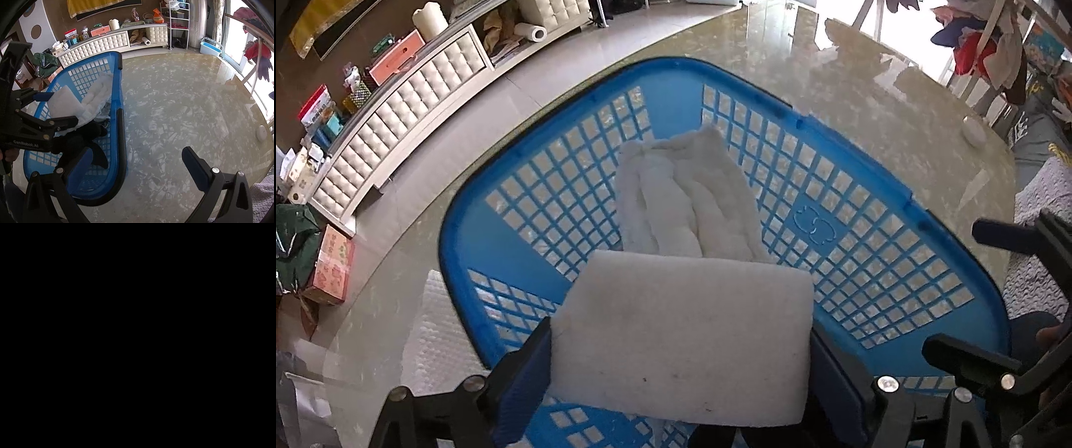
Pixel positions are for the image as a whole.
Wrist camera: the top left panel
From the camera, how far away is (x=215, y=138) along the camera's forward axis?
18.9 cm

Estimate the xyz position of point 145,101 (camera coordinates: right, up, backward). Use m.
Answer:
(0.023, 0.025, -0.275)

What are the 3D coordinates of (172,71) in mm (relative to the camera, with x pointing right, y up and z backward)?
(126, 143, -343)

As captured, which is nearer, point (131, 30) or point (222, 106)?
point (222, 106)

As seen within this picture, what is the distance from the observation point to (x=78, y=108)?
0.470 feet

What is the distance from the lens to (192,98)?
0.264 metres

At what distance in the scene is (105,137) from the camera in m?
0.227

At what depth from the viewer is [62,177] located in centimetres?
5.1

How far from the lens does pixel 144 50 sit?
1.365 metres

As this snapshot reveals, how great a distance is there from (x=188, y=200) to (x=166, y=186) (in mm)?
56

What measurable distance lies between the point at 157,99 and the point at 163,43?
1.471 m

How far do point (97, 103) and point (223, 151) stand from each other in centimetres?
28.1

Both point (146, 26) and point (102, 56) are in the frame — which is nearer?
point (102, 56)

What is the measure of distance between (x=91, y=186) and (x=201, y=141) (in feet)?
0.809

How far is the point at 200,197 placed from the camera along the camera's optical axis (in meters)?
0.124

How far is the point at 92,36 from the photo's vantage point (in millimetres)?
1073

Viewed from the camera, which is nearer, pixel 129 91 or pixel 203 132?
pixel 203 132
